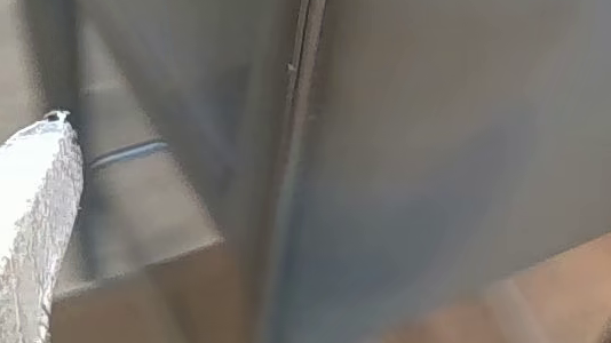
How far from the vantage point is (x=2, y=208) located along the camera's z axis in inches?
3.90

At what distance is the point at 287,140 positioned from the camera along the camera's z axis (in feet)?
0.584

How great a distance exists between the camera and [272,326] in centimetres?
24.3

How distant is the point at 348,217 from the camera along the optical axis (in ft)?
0.696

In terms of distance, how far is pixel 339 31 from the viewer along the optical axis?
0.511ft

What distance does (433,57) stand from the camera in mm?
176

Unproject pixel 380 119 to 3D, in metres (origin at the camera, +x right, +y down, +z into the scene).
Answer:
(0.019, -0.013, 0.185)

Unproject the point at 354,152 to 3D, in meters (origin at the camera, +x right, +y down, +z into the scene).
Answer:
(0.013, -0.005, 0.190)

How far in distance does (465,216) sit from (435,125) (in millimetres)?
60

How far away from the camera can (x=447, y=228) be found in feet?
0.810

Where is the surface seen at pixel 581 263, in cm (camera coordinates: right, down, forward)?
(37.4, 12.5, 99.3)

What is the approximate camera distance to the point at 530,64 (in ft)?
0.649

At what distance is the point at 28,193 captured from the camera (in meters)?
0.102
